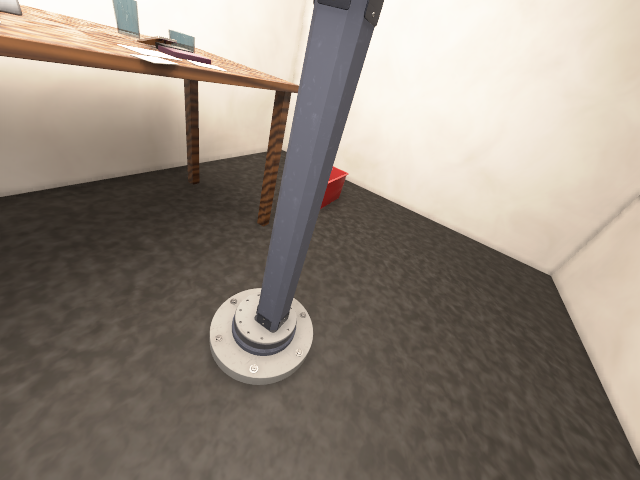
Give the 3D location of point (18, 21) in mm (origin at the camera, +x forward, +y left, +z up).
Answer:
(544, 661, 479)

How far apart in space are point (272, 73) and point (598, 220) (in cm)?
264.0

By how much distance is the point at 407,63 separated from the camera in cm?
185.0

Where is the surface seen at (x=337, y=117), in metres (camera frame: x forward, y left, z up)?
(0.452, -0.032, 0.223)

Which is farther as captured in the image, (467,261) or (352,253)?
(467,261)

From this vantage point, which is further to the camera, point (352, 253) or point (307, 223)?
point (352, 253)

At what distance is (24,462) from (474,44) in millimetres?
2656

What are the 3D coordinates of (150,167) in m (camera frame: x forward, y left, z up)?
(1.604, 1.096, 0.469)

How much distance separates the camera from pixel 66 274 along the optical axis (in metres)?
0.898

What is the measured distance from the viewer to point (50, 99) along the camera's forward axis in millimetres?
1092

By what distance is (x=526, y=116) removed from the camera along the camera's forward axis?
1647 mm

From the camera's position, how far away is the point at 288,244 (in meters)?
0.606

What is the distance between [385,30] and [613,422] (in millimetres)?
2536

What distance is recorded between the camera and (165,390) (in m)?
0.698

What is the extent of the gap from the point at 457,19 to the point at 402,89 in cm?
48.5

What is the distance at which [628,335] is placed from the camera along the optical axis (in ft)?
3.791

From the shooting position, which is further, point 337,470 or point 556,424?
point 556,424

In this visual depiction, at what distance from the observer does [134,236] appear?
1.131 metres

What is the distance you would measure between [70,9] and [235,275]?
1284 mm

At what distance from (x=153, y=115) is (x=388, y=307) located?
171.5 cm

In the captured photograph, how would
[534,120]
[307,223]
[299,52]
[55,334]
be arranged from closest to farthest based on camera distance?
1. [307,223]
2. [55,334]
3. [534,120]
4. [299,52]

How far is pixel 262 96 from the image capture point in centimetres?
211.5

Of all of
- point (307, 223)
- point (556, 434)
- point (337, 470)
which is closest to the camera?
point (307, 223)
